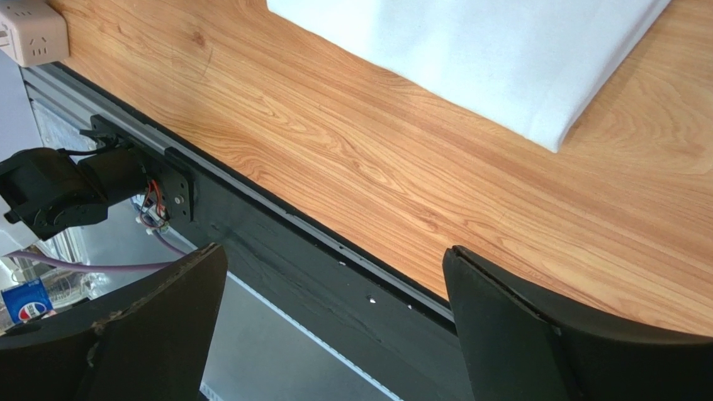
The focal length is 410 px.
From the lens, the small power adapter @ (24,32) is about 43.5 cm away.
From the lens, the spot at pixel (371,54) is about 25.4 cm away.
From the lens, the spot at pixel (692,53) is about 18.6 cm away.
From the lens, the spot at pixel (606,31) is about 18.6 cm away.
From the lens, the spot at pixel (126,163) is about 46.1 cm away.
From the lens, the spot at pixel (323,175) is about 34.2 cm away.
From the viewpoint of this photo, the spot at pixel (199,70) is 37.2 cm away.
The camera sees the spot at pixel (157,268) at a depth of 61.5 cm.
